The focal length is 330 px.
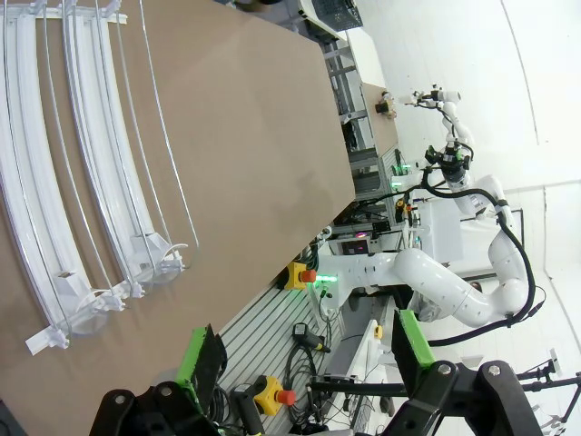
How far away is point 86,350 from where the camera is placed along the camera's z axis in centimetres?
30.3

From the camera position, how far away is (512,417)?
0.202 feet

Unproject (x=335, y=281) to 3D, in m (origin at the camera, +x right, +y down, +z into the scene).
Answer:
(0.147, 0.189, 1.067)

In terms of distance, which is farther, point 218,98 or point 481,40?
point 481,40

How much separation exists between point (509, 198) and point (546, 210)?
541 millimetres

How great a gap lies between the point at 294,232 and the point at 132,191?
17.26 inches

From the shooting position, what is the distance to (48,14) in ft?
0.862

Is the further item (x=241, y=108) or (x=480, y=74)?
(x=480, y=74)

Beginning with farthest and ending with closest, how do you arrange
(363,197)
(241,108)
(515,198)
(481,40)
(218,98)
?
(515,198), (481,40), (363,197), (241,108), (218,98)

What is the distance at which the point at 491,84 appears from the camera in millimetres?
3127

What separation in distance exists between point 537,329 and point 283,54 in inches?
130.40

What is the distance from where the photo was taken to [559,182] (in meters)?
3.045

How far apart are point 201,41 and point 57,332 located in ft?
1.713

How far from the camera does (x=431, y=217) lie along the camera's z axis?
2732 millimetres

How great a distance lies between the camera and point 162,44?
442mm

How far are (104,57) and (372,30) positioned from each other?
404.0cm

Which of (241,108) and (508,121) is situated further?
(508,121)

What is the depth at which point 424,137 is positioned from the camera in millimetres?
3548

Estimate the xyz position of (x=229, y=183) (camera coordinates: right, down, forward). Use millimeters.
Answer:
(-108, -71, 572)

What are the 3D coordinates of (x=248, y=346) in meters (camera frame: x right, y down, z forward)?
(-0.106, 0.307, 0.781)

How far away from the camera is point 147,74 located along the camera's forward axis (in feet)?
1.374

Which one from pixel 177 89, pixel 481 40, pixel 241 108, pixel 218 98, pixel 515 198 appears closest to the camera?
pixel 177 89

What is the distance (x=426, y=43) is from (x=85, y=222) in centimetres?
411.9
